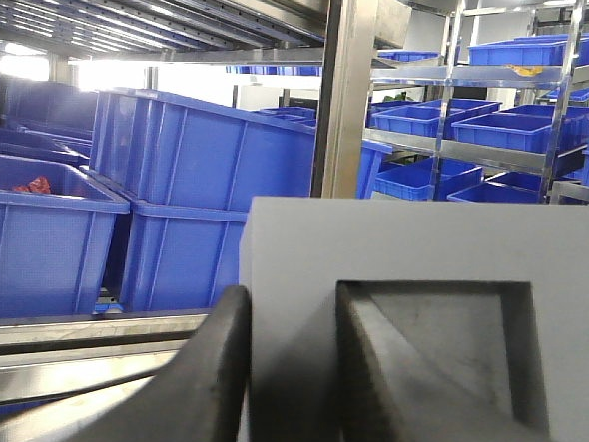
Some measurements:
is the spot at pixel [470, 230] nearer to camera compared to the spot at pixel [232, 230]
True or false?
true

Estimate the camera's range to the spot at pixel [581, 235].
around 12.6 centimeters

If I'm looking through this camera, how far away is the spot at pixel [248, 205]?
around 79.8 centimeters

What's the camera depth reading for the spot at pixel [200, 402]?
around 7.3 centimeters

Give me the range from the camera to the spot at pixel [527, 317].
around 13.2 centimeters

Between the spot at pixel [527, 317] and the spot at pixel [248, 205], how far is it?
around 68.2 centimeters

